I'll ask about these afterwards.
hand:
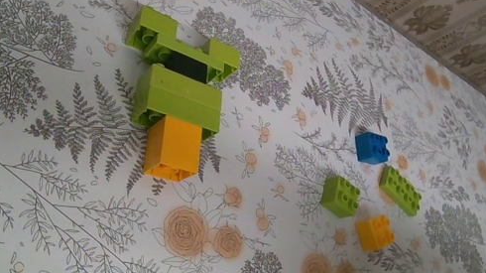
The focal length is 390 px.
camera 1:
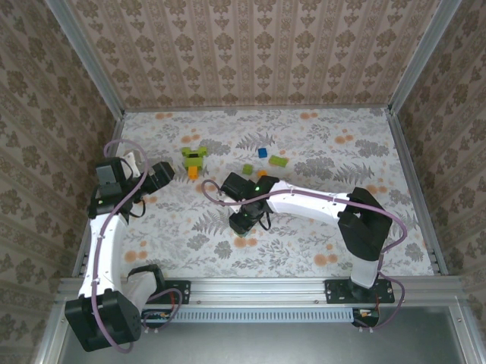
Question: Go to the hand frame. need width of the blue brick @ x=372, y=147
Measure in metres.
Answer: 0.036

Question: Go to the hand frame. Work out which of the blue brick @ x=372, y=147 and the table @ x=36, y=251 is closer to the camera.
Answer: table

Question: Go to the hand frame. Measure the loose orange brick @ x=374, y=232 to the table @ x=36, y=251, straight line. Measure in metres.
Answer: 0.327

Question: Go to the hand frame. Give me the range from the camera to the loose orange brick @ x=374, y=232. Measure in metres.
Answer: 0.405

